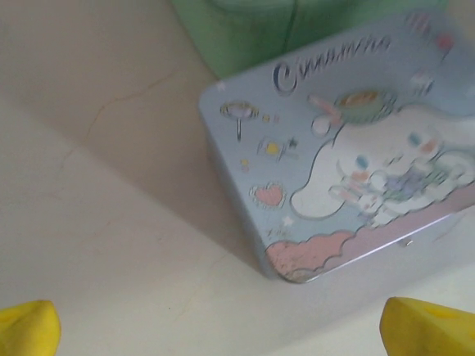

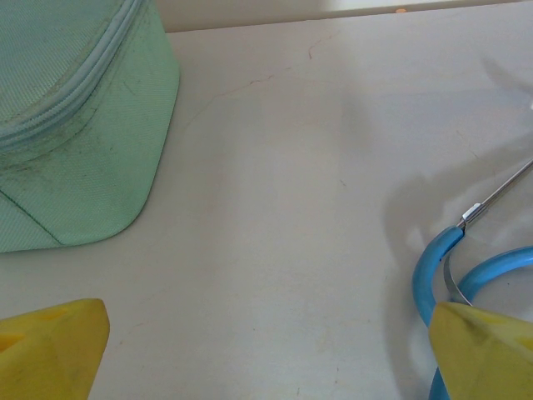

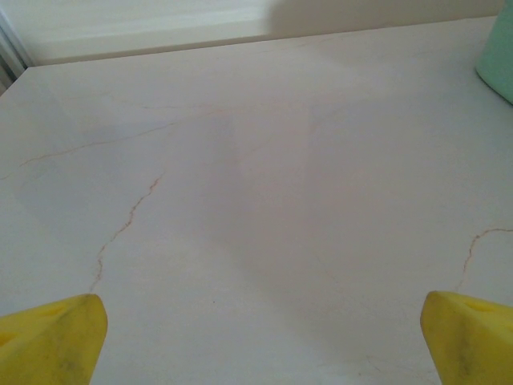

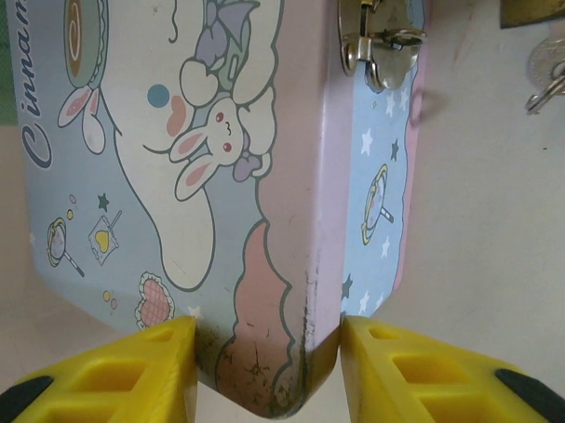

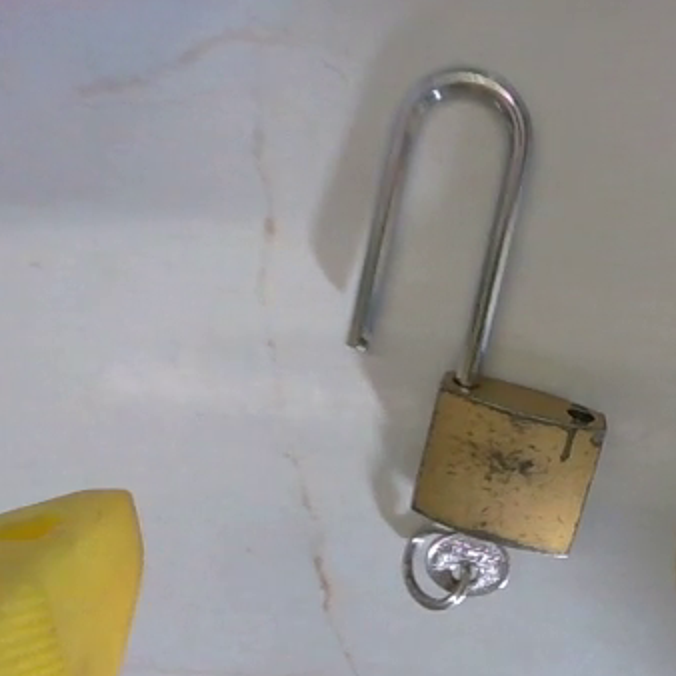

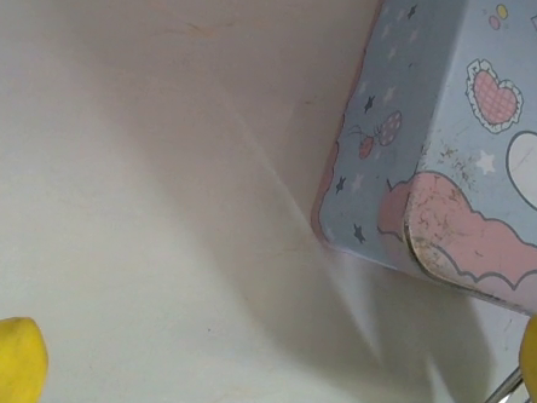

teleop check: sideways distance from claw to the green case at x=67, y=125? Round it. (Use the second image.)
10 centimetres to the left

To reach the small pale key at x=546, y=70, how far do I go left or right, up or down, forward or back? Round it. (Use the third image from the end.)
7 centimetres to the right, 6 centimetres up, 4 centimetres forward

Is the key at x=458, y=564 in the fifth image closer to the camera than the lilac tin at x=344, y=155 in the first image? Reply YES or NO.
YES

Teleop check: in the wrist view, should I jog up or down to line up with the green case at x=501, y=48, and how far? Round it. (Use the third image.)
7 centimetres up

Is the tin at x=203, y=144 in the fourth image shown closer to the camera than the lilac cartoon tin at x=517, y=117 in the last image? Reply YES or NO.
YES

